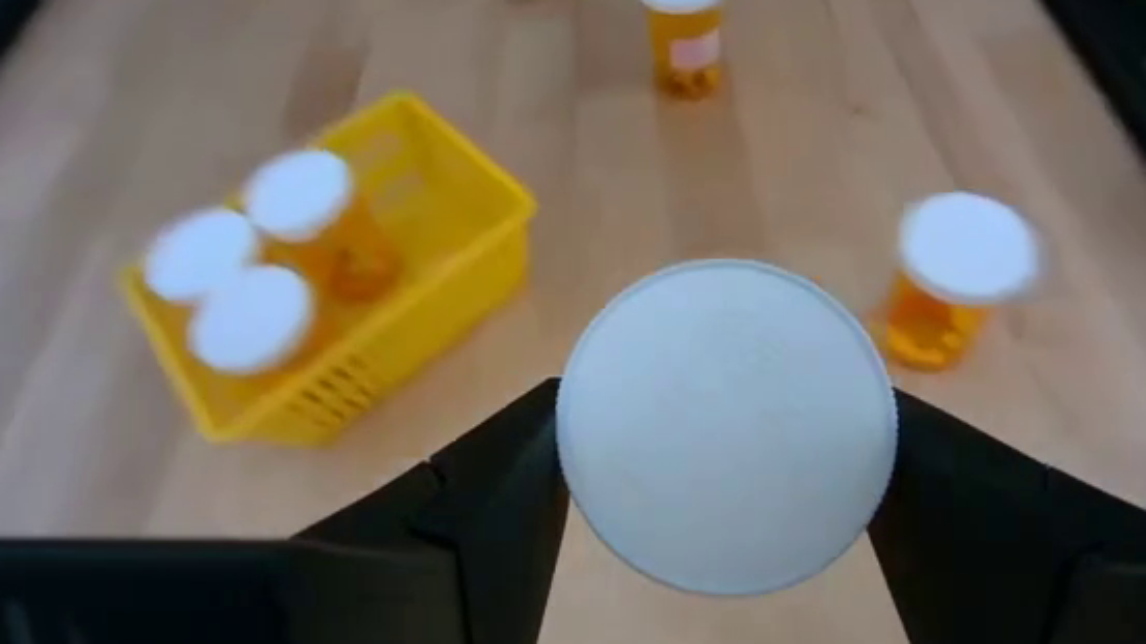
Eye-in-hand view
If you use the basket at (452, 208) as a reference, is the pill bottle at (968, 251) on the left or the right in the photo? Right
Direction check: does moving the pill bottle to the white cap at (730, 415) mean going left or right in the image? Left
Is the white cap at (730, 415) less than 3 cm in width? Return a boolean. False
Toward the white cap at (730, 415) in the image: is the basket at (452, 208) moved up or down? Down
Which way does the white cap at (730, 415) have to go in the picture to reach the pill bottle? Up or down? Up
